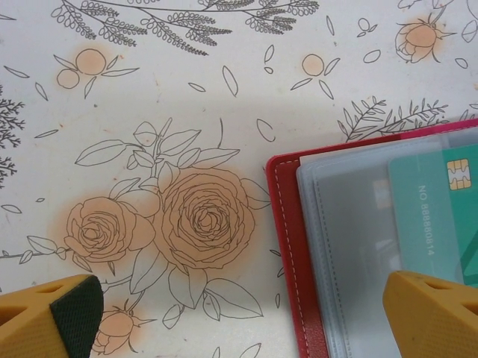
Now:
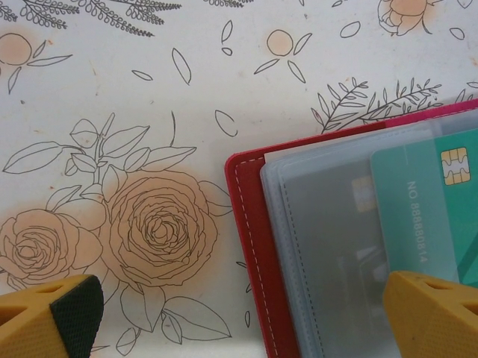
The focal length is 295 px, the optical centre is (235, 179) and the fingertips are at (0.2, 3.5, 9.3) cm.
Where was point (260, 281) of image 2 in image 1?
[292, 265]
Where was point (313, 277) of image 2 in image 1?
[339, 263]
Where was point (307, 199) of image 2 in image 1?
[336, 196]
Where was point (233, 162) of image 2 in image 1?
[273, 162]
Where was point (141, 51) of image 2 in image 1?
[197, 67]
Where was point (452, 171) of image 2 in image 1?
[456, 179]
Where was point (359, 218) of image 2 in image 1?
[378, 214]
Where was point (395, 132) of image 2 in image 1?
[409, 143]
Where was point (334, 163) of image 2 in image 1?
[358, 167]
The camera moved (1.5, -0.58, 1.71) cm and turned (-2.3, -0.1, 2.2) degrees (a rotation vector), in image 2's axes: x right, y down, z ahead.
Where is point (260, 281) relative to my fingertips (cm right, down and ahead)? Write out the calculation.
Same point in image 1: (292, 265)
Lens distortion: small
With the camera's turn undone = (292, 265) rotated by (2.3, 0.1, -2.2) degrees = (295, 250)
Disparity in x = 295 − 260 = 35 px
Pixels from centre = 295 − 235 = 60 px
Depth = (focal length × move right − pixels from centre × move ahead) ÷ disparity = (295 × 1.5 − 60 × 1.71) ÷ 35 = (442.5 − 102.6) ÷ 35 = 339.9 ÷ 35 = 9.7 cm
Right of the camera = (x − centre x) × depth ÷ focal length = (260 − 235) × 9.7 ÷ 295 = 0.8 cm
Down from the camera = (y − centre y) × depth ÷ focal length = (281 − 179) × 9.7 ÷ 295 = 3.4 cm
Offset = (right, down, depth) − fingertips = (0.8, 3.4, 9.7) − (0.2, 3.5, 9.3) = (0.6, -0.1, 0.4) cm
Between the fingers? yes
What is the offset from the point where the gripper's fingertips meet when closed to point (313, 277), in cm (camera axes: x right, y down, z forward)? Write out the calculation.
Same point in image 1: (339, 263)
Lens distortion: small
With the camera's turn undone = (339, 263) rotated by (2.3, 0.1, -2.2) degrees = (341, 246)
Disparity in y = 246 − 277 = -31 px
Pixels from centre = 246 − 179 = 67 px
Depth = (focal length × move down − pixels from centre × move ahead) ÷ disparity = (295 × (-0.58) − 67 × 1.71) ÷ (-31) = (-171.1 − 114.57) ÷ (-31) = -285.67 ÷ (-31) = 9.2 cm
Right of the camera = (x − centre x) × depth ÷ focal length = (313 − 235) × 9.2 ÷ 295 = 2.4 cm
Down from the camera = (y − centre y) × depth ÷ focal length = (277 − 179) × 9.2 ÷ 295 = 3.1 cm
Offset = (right, down, depth) − fingertips = (2.4, 3.1, 9.2) − (0.2, 3.5, 9.3) = (2.2, -0.4, -0.1) cm
Between the fingers? maybe
